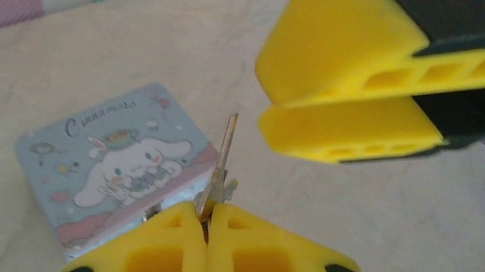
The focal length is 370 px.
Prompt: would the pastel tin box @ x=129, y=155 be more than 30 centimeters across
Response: no

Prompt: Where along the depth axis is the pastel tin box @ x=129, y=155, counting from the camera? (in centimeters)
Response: 37.2 centimeters

